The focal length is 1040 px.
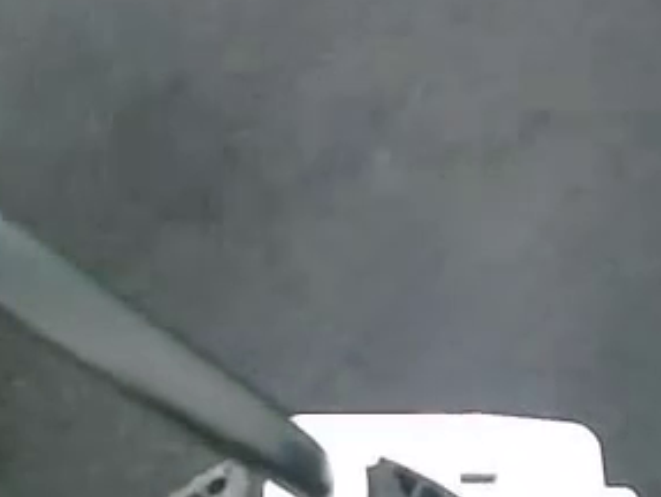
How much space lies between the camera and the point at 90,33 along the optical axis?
195 millimetres

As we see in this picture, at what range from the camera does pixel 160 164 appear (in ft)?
0.619

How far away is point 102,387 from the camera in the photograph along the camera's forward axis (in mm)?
179

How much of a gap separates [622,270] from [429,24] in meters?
0.059

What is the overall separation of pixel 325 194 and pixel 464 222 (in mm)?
25

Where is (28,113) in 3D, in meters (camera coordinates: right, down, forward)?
(-0.052, -0.023, 0.191)

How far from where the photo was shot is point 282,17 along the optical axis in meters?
0.197

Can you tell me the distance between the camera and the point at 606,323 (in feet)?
0.610

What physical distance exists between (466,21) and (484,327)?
60 millimetres

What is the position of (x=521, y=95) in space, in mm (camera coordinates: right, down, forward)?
(36, -29, 198)

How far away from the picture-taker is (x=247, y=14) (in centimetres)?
19.7

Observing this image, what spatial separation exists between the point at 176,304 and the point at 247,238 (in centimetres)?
1.7

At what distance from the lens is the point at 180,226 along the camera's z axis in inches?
7.30

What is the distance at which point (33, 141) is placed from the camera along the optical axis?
0.621ft

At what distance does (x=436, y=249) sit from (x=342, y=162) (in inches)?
0.91

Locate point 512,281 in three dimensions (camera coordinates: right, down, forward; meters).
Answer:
(0.033, 0.006, 0.186)

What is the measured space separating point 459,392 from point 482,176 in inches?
1.60

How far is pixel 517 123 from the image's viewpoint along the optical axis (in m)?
0.196
